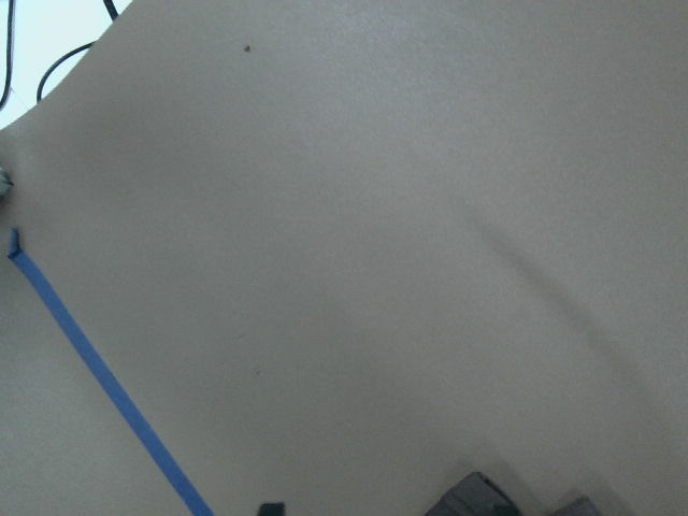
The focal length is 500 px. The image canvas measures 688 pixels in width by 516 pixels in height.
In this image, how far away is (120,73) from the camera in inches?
11.60

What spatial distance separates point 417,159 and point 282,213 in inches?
3.00

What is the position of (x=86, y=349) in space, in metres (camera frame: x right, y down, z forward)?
(-0.149, 0.054, 0.287)

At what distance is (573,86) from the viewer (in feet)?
0.774

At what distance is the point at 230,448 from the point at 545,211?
7.85 inches

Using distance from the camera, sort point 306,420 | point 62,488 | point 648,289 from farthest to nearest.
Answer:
point 62,488, point 306,420, point 648,289

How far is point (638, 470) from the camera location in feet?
0.710

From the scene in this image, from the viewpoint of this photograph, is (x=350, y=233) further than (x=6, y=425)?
No

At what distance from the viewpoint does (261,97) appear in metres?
0.273

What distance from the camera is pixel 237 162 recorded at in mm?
273

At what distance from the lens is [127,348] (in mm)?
281

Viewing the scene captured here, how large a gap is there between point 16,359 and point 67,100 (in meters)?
0.159

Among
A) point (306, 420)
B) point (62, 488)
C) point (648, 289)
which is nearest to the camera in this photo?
point (648, 289)

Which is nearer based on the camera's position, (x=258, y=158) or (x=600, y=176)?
(x=600, y=176)

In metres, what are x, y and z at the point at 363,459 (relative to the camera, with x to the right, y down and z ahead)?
(0.009, 0.100, 0.244)

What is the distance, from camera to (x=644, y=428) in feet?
0.712

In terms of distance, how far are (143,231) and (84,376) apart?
91mm

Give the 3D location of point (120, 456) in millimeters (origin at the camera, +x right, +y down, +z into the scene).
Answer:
(-125, 111, 277)

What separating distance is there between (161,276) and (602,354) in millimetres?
228

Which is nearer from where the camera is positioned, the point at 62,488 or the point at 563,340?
the point at 563,340

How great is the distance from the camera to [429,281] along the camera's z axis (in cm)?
24.4

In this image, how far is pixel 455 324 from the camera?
0.240 m

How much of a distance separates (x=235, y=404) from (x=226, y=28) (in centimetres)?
20.8
